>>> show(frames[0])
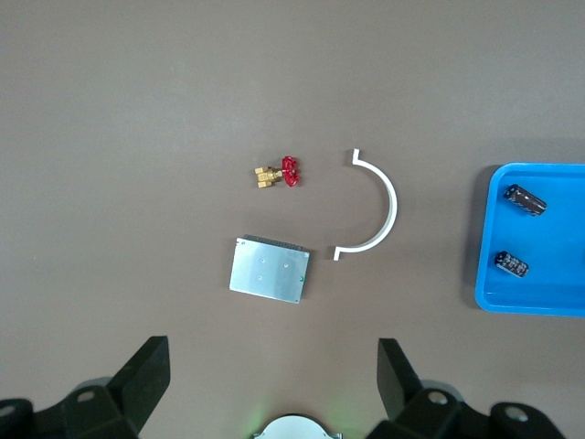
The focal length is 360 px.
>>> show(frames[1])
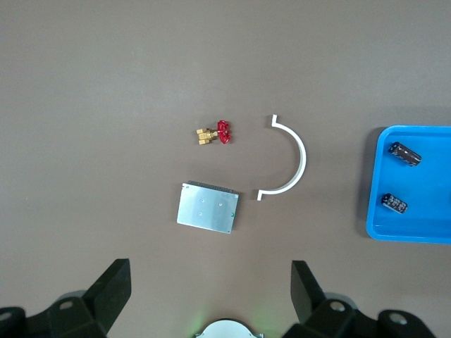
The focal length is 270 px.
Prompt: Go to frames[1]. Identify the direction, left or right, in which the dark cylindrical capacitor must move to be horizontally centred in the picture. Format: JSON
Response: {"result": "left"}

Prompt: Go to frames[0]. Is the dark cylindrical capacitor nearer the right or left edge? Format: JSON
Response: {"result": "right"}

